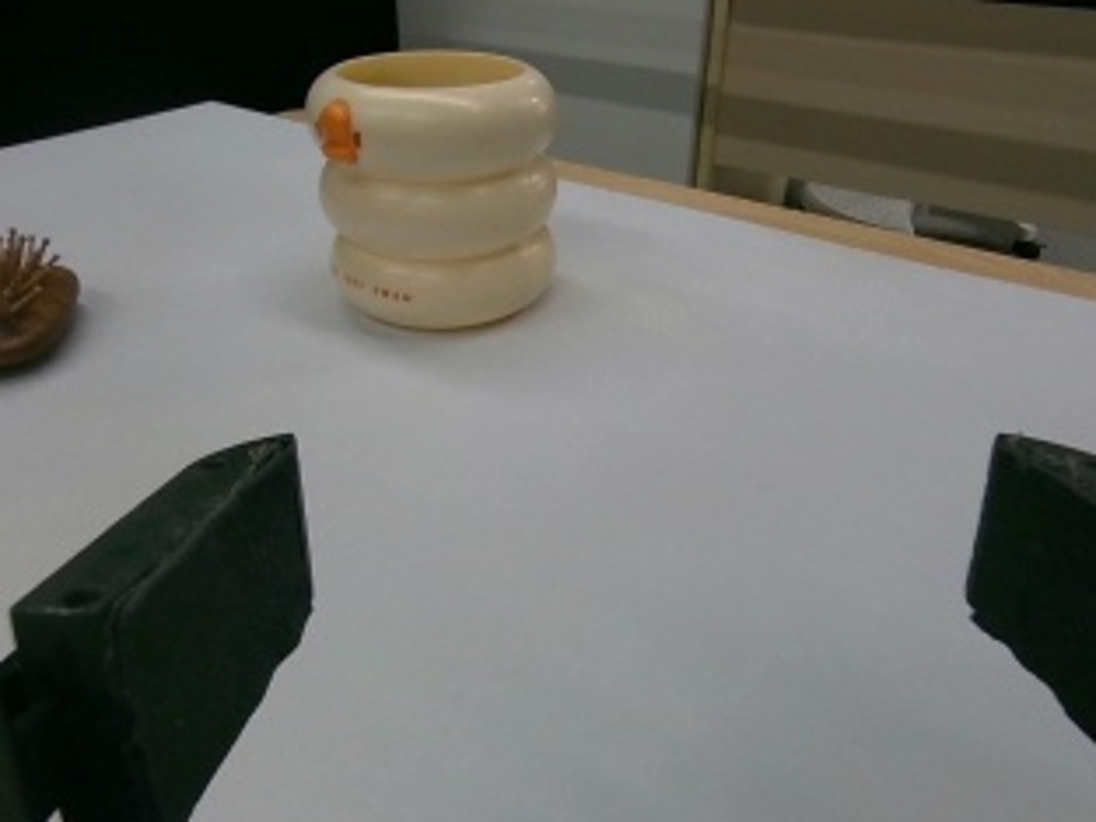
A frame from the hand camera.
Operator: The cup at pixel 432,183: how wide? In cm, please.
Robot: That'd be about 9.7 centimetres.
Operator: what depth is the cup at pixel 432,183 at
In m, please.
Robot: Somewhere near 0.294 metres.
